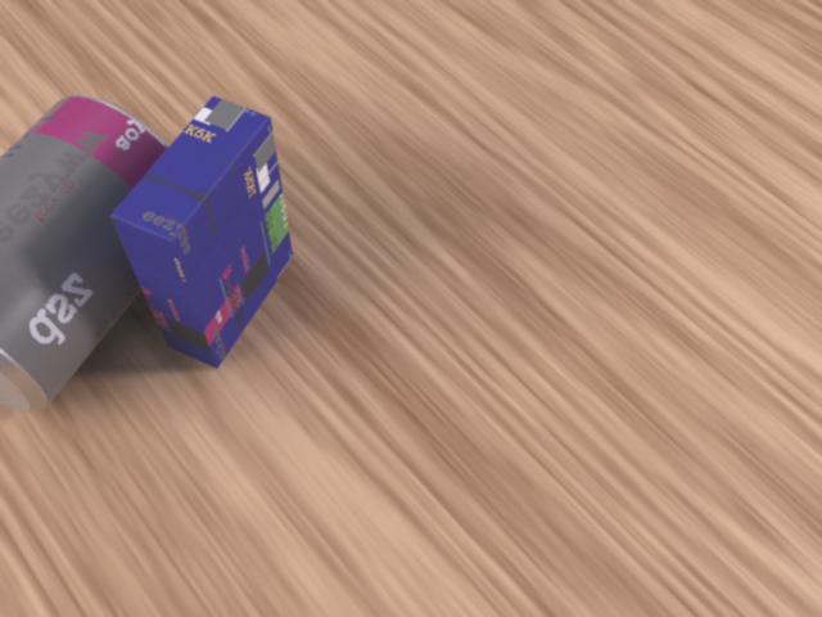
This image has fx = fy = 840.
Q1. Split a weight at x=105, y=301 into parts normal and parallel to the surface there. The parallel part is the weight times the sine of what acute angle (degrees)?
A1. 85

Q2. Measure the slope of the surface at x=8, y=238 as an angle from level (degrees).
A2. 17

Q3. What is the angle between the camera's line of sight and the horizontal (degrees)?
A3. 58

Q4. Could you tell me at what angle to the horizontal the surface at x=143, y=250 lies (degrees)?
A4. 90

